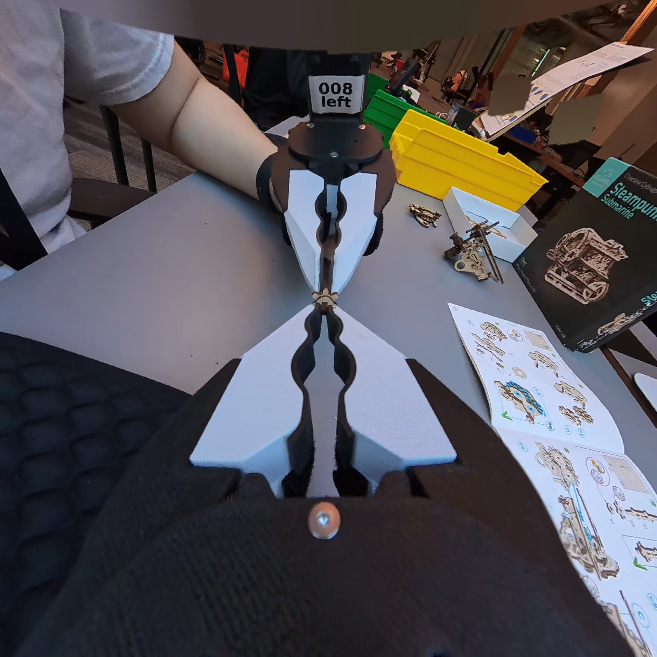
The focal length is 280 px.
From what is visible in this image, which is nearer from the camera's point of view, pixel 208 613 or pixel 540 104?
pixel 208 613

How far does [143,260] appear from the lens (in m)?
0.226

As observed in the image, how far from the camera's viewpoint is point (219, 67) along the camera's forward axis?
336.9cm

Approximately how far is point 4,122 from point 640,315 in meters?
0.567

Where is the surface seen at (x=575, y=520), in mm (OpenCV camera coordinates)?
(170, 132, 189)

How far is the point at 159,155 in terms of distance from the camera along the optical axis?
5.816ft

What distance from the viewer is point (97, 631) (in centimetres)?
3.9

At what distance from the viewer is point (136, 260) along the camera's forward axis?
0.223 metres

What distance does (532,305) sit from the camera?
0.396 m

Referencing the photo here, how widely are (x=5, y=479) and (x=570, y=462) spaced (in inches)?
13.47

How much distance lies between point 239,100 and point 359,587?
1465mm

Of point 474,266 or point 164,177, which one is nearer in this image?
point 474,266

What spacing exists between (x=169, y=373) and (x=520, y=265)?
1.715 feet

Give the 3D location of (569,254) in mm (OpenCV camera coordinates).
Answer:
(326, -100, 372)

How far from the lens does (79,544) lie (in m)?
0.102

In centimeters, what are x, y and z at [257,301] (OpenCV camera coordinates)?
(-6.1, -2.3, 23.5)

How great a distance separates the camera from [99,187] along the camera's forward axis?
44.7cm

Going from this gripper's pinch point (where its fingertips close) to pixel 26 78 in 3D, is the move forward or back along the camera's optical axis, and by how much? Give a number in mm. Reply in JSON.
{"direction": "forward", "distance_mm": 33}

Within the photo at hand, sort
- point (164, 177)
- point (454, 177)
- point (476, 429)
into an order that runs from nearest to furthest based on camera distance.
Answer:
point (476, 429) → point (454, 177) → point (164, 177)

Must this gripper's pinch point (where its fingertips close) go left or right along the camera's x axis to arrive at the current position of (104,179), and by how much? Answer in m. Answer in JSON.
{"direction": "left", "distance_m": 1.186}

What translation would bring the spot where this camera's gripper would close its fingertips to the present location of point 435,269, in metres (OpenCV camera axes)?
(0.148, -0.068, 0.224)

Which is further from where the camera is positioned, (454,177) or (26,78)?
(454,177)

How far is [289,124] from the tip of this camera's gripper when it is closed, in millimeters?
647

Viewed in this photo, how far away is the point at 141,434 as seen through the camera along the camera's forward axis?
0.130 metres

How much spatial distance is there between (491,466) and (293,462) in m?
0.048

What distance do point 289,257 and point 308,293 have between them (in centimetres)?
5.5

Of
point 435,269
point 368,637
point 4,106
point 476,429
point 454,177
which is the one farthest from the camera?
point 454,177
